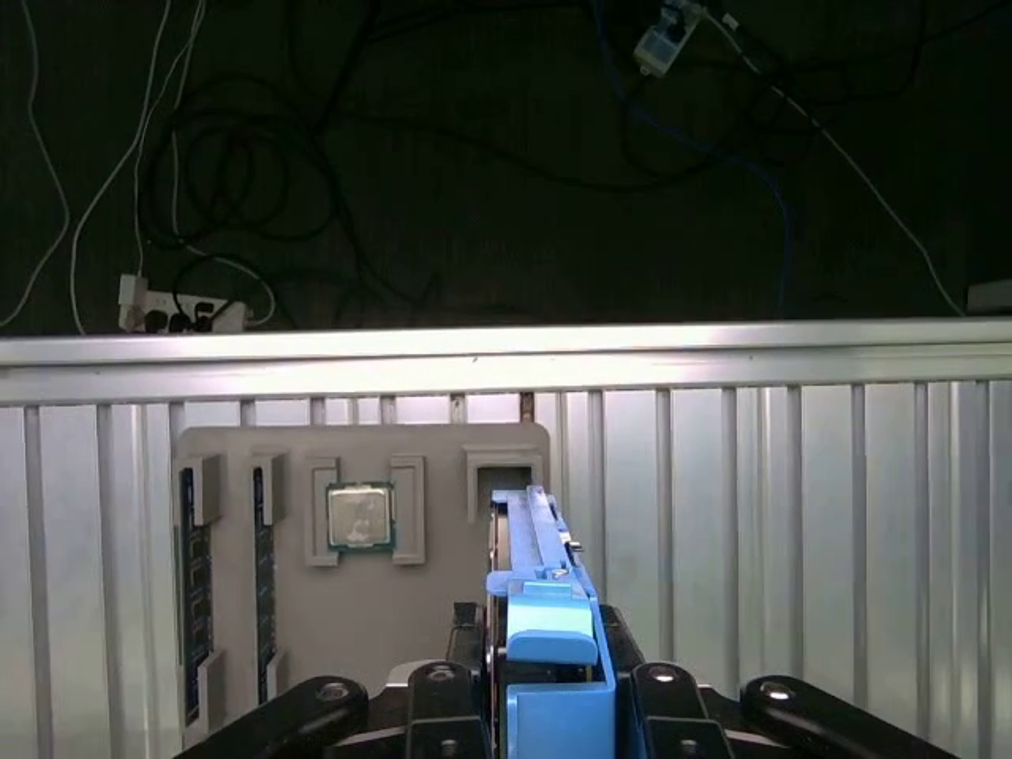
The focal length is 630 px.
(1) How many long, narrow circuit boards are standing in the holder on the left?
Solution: Two circuit boards
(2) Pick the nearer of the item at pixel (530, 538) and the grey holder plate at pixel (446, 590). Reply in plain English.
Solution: the item at pixel (530, 538)
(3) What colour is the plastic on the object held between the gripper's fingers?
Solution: Light blue
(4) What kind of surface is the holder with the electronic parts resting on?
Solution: It rests on a ribbed, silvery metal surface.
